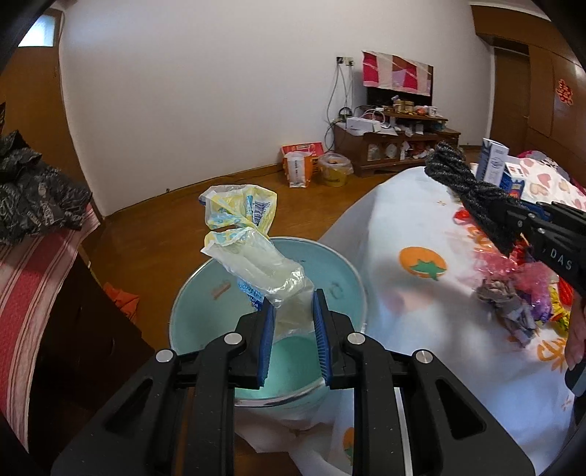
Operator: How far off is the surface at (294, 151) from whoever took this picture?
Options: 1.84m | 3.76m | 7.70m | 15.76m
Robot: 1.84m
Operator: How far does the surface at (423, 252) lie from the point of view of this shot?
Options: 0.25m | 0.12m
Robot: 0.25m
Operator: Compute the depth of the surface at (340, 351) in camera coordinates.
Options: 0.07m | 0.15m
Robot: 0.07m
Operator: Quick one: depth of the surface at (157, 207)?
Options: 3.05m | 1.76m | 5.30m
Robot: 1.76m
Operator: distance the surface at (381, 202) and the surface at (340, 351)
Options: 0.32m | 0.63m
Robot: 0.32m
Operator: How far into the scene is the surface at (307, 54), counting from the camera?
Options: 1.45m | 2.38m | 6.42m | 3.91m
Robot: 1.45m
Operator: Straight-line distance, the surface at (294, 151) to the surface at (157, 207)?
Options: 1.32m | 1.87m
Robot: 1.32m
